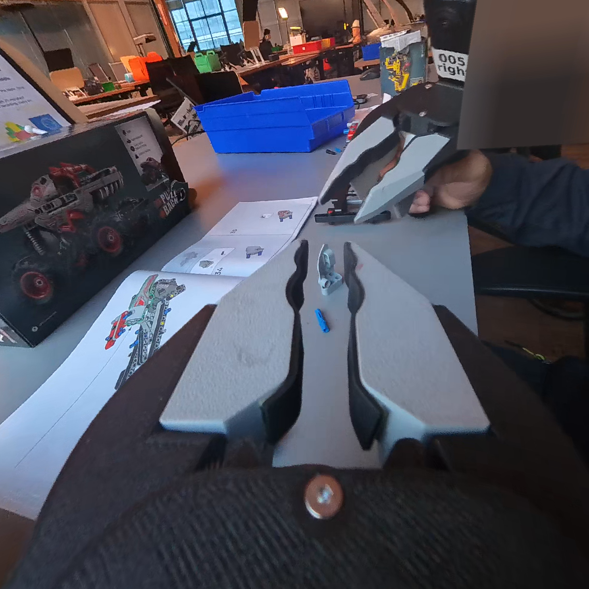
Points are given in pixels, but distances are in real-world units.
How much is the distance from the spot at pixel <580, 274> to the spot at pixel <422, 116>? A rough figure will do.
25 cm
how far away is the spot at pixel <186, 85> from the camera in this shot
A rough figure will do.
308 cm
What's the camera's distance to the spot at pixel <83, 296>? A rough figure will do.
35 cm
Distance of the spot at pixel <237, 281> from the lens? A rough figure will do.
28 cm
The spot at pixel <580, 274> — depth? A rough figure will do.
32 cm
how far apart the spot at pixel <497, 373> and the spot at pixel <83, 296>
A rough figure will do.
38 cm
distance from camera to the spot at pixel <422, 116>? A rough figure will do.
25 cm
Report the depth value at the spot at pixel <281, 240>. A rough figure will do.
36 cm
